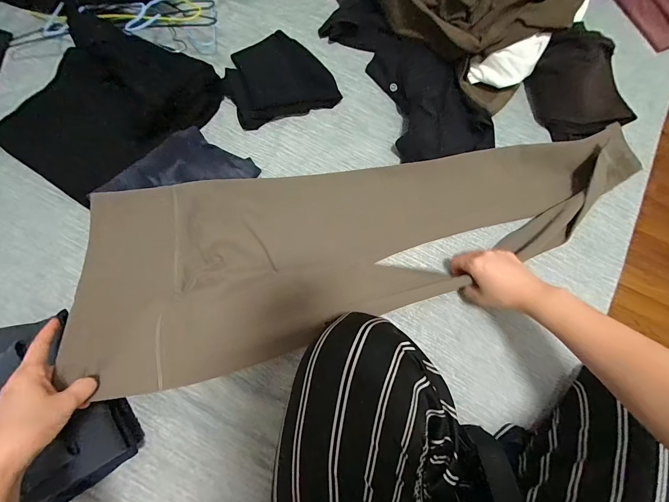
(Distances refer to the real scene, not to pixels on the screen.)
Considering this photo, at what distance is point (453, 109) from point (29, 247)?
2.467 feet

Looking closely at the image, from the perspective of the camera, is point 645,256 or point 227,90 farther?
point 645,256

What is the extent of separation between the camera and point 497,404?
1.520ft

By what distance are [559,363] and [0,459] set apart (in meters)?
0.665

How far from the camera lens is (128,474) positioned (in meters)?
0.427

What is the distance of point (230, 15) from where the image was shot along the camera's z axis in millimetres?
617

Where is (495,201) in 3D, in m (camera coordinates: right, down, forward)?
(0.284, -0.087, 0.545)

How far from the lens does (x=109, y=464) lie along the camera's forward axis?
0.384m

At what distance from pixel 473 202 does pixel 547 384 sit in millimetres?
306

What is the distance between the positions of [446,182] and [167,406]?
0.558 meters

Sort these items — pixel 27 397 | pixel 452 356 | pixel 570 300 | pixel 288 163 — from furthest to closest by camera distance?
1. pixel 288 163
2. pixel 452 356
3. pixel 570 300
4. pixel 27 397

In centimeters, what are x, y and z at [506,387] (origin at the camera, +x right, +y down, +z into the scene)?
(25.9, 20.5, 46.7)

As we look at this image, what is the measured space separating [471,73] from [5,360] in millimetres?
819

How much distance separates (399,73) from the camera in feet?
1.921

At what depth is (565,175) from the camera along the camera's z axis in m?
0.531

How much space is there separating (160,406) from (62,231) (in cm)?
32.5

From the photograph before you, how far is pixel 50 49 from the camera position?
60.5 cm

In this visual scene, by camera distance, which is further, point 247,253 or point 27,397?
point 247,253

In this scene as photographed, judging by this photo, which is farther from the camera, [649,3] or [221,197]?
[649,3]

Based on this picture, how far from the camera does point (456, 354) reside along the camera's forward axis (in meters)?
0.474

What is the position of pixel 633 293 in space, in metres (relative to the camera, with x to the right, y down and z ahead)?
(0.994, 0.141, 1.028)

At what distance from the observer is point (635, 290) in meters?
1.025

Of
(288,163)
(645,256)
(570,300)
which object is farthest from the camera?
(645,256)
